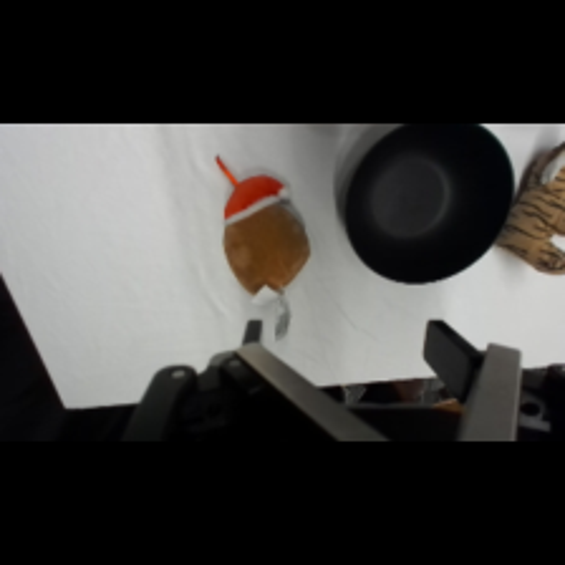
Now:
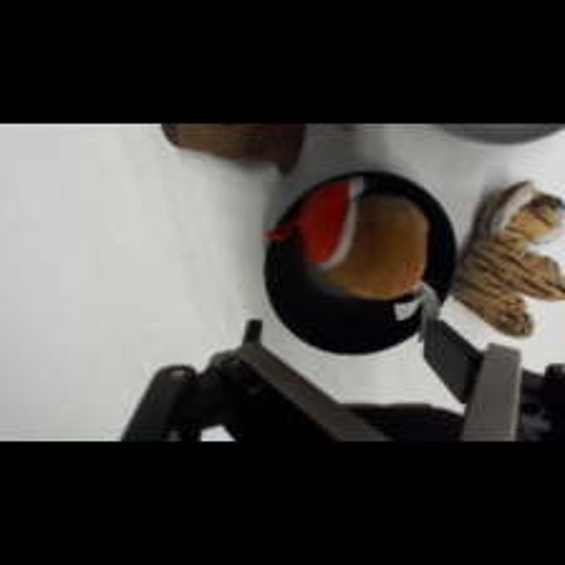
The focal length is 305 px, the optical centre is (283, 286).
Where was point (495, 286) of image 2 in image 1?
[540, 229]
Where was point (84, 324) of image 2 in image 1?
[164, 253]
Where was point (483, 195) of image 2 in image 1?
[533, 153]
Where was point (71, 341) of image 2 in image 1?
[151, 269]
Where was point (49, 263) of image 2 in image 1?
[141, 194]
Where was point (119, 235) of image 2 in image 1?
[208, 171]
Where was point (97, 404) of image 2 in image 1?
[165, 330]
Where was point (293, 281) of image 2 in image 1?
[360, 220]
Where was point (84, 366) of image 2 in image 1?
[158, 293]
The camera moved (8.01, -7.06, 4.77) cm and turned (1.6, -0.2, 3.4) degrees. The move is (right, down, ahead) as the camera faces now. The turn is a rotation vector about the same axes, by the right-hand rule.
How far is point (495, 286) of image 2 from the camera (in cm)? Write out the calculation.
Same point in image 1: (540, 229)
Lens distortion: small
Without the rotation = (540, 229) rotated by (-1.6, 0.2, -3.4) degrees = (537, 223)
Parallax in y = 223 - 286 = -63 px
Pixels from centre = 223 - 286 = -63 px
Depth = (focal length * move down - pixels from centre * move ahead) / parallax = (305 * (-7.06) - (-63) * 4.77) / (-63) = (-2153.3 - (-300.51)) / (-63) = -1852.79 / (-63) = 29.4 cm
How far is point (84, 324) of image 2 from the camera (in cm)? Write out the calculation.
Same point in image 1: (164, 253)
Lens distortion: small
Without the rotation = (164, 253) rotated by (-1.6, 0.2, -3.4) degrees = (164, 269)
Parallax in x = 164 - 84 = 80 px
Pixels from centre = 164 - 283 = -119 px
Depth = (focal length * move right - pixels from centre * move ahead) / parallax = (305 * 8.01 - (-119) * 4.77) / 80 = (2443.05 - (-567.63)) / 80 = 3010.68 / 80 = 37.6 cm
